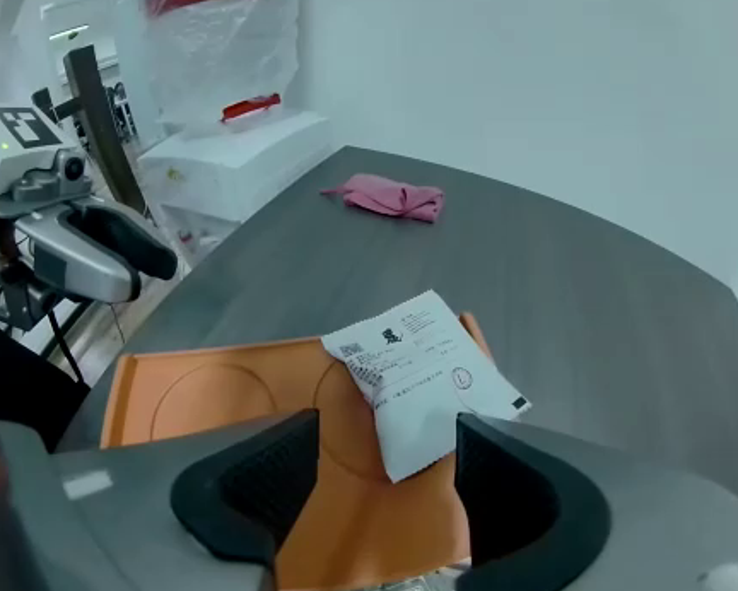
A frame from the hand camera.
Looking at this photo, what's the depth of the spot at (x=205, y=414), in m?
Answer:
Approximately 0.130 m.
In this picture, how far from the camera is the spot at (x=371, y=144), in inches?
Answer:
Approximately 21.1 in.
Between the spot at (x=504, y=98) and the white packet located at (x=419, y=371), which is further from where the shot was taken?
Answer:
The spot at (x=504, y=98).
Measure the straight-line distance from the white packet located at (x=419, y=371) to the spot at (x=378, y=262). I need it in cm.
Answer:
Approximately 19.5 cm.
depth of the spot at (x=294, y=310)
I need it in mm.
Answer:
Approximately 260 mm.
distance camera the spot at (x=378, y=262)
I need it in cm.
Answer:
Approximately 30.7 cm.
